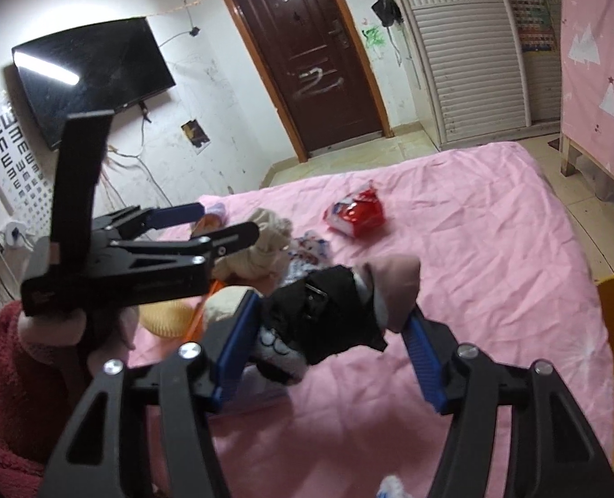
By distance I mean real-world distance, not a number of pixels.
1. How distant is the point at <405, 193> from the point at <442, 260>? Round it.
10 centimeters
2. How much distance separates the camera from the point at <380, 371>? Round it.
15 centimeters
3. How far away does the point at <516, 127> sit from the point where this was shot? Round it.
140 centimeters
